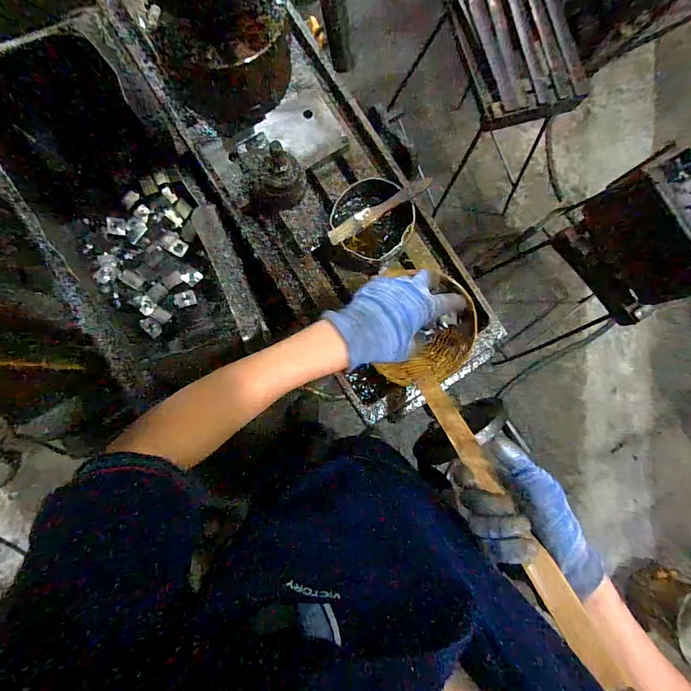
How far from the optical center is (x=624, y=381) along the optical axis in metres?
1.490

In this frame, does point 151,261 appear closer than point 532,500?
No

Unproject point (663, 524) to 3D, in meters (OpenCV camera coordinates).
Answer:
(1.106, 0.621, 1.295)

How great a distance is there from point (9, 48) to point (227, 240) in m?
0.350

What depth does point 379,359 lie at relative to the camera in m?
0.344

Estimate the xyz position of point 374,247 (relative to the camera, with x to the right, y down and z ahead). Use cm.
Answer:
(4.1, -13.7, 52.0)

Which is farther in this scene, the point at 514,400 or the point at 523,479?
the point at 514,400

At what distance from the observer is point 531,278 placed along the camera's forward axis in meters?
1.187

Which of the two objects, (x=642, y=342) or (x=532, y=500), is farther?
(x=642, y=342)

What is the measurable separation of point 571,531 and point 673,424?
143.3 cm

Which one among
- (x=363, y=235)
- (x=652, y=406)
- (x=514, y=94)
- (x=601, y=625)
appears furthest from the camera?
(x=652, y=406)

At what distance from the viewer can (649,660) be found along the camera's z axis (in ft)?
0.973

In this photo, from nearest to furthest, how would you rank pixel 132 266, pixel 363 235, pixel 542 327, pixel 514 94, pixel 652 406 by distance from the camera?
pixel 363 235, pixel 132 266, pixel 514 94, pixel 542 327, pixel 652 406

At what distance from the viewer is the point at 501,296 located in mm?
1252

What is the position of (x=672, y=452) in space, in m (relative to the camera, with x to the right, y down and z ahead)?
(1.134, 0.371, 1.293)

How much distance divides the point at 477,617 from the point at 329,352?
24.3 centimetres

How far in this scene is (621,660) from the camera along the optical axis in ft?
0.952

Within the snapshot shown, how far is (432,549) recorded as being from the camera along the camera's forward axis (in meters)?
0.328

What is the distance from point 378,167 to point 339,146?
70 millimetres

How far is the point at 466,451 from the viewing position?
376mm

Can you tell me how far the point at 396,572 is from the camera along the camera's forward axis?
318mm

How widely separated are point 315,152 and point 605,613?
0.582m

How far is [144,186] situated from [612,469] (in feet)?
5.633
